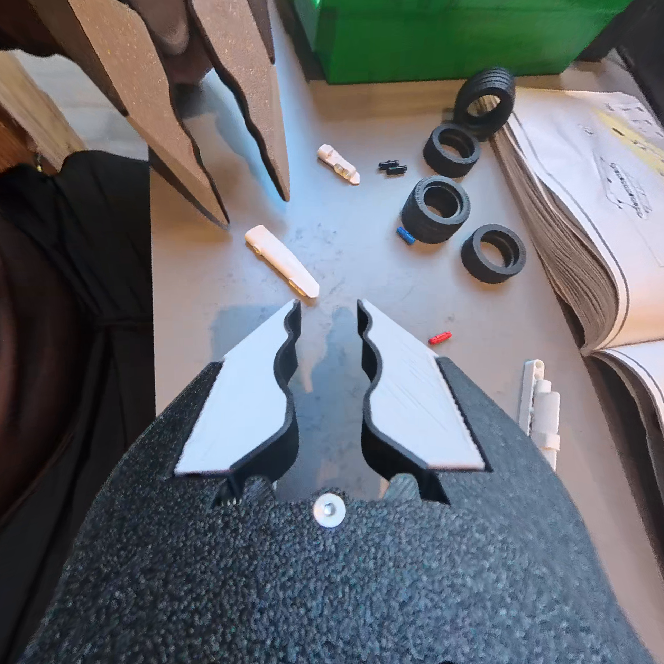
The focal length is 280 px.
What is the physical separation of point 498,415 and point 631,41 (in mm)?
514

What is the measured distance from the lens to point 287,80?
234 millimetres

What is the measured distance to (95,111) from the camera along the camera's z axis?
3.240 ft

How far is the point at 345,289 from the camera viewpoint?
186 mm

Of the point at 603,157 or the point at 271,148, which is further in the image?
the point at 603,157

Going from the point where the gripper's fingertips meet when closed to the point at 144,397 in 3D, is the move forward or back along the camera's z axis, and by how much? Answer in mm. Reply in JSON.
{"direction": "forward", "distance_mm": 81}

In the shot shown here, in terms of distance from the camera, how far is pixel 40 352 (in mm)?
187

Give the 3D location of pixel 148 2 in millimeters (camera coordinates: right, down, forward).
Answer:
(-90, -162, 137)

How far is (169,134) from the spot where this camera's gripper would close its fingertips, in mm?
120

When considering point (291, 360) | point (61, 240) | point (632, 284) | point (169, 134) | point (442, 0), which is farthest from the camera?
point (61, 240)

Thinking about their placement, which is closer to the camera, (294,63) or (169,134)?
(169,134)

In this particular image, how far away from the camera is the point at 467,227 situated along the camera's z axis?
0.714ft

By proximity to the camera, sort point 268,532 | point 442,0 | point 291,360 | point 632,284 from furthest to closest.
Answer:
point 442,0, point 632,284, point 291,360, point 268,532

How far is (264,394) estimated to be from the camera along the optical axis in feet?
0.27

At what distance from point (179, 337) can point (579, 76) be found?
0.47m

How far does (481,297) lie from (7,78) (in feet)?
2.97

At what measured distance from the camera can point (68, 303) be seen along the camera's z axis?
8.67 inches

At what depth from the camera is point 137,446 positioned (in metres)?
0.07

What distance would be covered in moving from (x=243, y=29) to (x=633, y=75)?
1.477ft

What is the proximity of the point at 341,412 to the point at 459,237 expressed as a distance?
0.16 metres

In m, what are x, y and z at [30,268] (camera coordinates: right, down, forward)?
(-0.217, -0.045, 0.201)

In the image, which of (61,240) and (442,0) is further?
(61,240)

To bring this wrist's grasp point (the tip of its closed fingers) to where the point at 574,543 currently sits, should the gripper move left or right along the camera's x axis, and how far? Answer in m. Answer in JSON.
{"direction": "right", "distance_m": 0.045}

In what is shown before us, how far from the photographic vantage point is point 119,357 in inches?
9.51

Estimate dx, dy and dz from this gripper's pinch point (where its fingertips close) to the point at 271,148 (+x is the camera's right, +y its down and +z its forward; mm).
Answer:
(-33, -89, 5)

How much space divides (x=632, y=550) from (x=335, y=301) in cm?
22.9

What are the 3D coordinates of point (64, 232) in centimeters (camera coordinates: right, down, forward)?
(-24.7, -9.2, 25.7)
